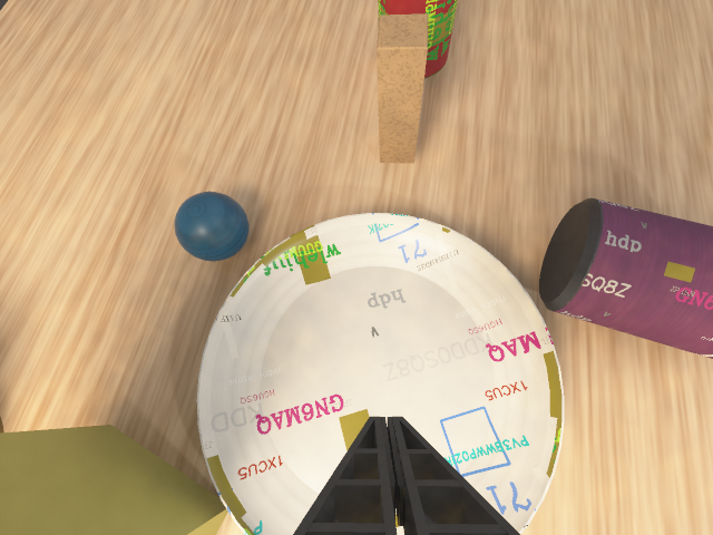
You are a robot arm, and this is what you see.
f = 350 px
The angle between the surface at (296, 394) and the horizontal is 0 deg.
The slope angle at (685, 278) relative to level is 23 deg.
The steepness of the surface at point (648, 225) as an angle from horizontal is 17 deg.
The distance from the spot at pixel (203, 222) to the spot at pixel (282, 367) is 0.114 m.
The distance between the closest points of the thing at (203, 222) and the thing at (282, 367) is 0.020 m.
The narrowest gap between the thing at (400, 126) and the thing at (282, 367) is 0.063 m.
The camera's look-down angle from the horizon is 69 deg.
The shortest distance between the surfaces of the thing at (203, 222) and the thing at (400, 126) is 0.119 m.
